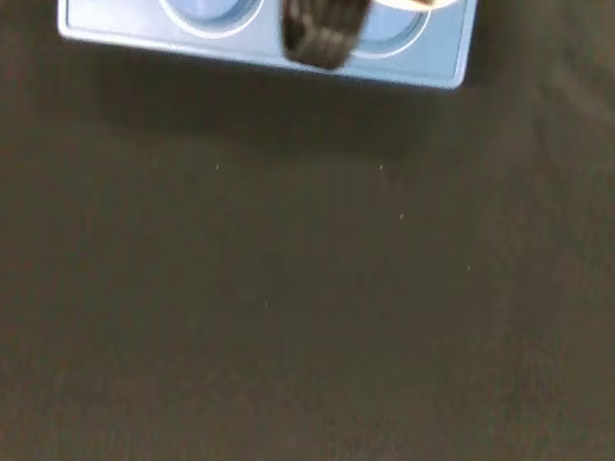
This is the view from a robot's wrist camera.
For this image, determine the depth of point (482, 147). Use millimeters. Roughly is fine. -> 327
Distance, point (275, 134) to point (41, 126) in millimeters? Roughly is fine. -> 97
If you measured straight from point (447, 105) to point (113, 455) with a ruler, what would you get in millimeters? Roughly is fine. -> 195
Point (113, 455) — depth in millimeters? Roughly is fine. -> 309
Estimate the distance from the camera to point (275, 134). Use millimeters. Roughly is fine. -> 328
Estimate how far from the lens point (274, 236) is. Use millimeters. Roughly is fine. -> 322
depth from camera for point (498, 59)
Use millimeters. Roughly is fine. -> 333
